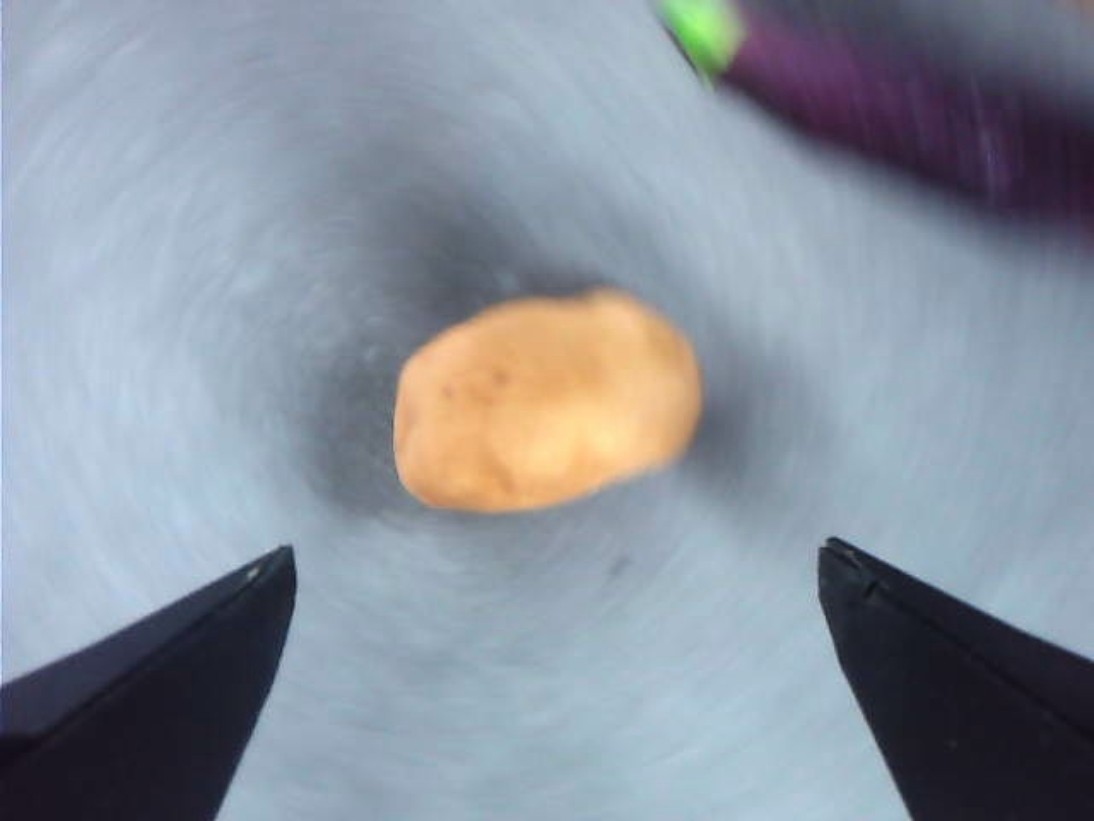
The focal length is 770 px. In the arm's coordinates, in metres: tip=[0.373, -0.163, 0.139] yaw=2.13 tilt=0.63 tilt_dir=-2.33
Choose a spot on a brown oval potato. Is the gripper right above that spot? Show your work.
Brown oval potato: at (544, 401)
Going straight down, the gripper lands at: (630, 587)
Gap right in the picture ~ -0.017 m
Gap up in the picture ~ 0.048 m
Picture right, in the arm's axes = (cos(yaw), sin(yaw)) = (cos(2.13), sin(2.13)) = (-0.531, 0.848)
Picture up, in the arm's axes = (-sin(yaw), cos(yaw)) = (-0.848, -0.531)
Move = gap right * picture right + gap up * picture up = -0.017 * (-0.531, 0.848) + 0.048 * (-0.848, -0.531) = (-0.032, -0.040) m
Goal = tip + move = (0.373, -0.163) + (-0.032, -0.040) = (0.341, -0.203) m
Distance to move = sqrt((-0.032)**2 + (-0.040)**2) = 0.051 m
Lined up (within 0.02 m)? 0.051 >= 0.02, so no
